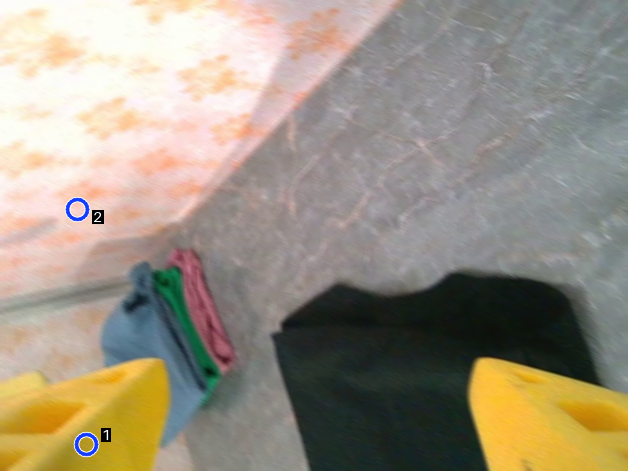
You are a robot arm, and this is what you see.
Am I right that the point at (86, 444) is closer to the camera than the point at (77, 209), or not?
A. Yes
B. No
A
